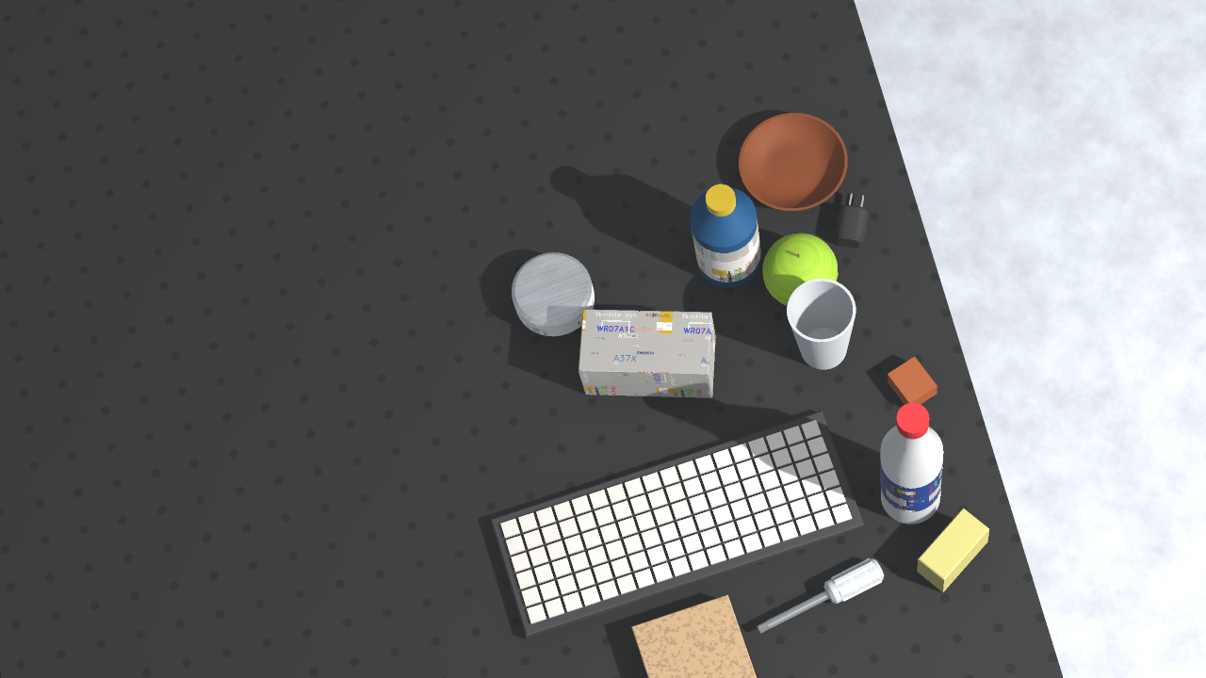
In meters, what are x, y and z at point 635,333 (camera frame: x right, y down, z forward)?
(0.033, -0.005, 2.504)

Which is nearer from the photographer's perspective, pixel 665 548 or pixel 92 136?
pixel 665 548

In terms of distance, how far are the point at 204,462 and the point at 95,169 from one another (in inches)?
14.94

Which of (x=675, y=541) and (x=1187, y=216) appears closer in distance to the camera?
(x=675, y=541)

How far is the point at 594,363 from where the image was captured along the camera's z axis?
2497 mm

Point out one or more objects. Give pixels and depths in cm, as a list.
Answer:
- cup [822,321]: 254.4 cm
- screwdriver [836,590]: 242.8 cm

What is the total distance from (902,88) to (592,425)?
1.09 m

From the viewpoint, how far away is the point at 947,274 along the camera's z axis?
3.33 metres

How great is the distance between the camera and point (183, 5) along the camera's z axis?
2.79 metres

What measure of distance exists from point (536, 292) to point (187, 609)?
1.598 ft

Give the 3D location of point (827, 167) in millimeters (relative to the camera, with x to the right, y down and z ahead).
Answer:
(240, -184, 2622)

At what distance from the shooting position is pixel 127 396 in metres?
2.62

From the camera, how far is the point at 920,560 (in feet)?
7.90

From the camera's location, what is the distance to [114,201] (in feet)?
8.87

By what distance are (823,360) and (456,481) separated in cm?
40.0

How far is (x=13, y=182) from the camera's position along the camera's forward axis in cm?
272.8

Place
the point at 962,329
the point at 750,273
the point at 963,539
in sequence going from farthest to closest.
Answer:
the point at 962,329 → the point at 750,273 → the point at 963,539

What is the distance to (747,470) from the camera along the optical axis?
8.178ft
